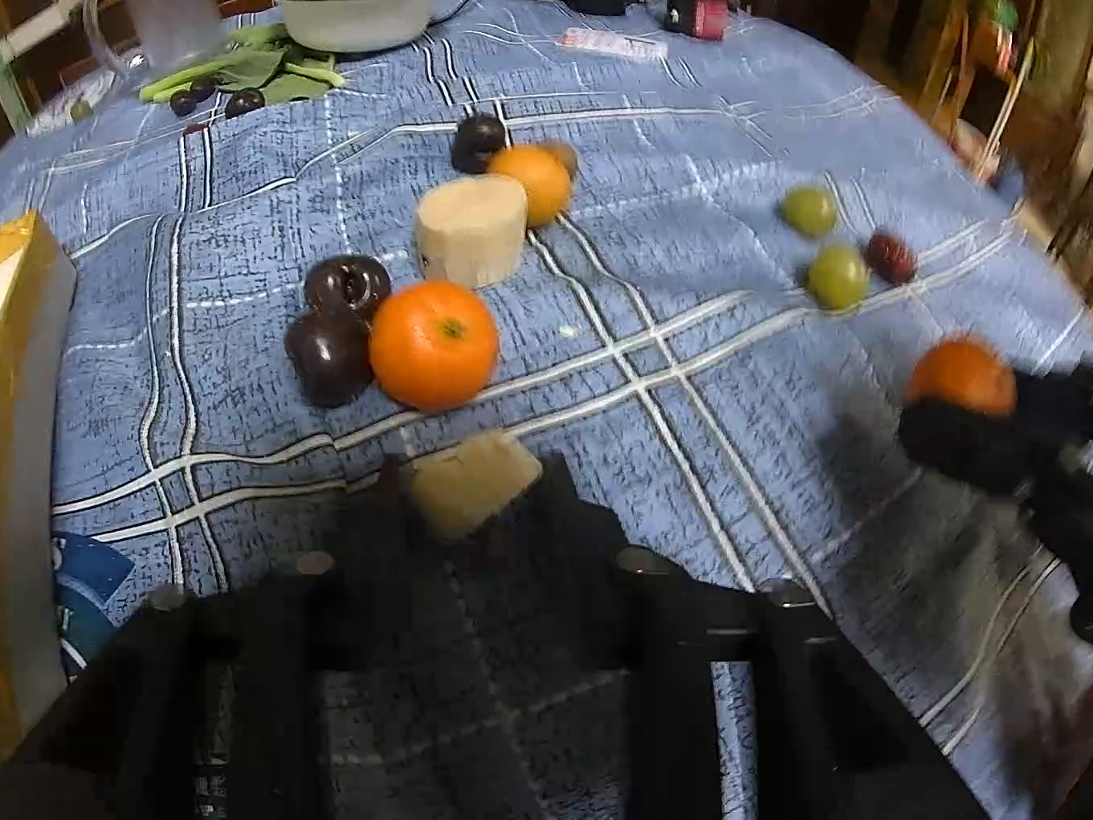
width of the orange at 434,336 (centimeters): 3.4
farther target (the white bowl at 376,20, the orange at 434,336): white bowl
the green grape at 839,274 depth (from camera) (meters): 0.148
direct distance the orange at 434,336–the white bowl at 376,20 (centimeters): 28.3
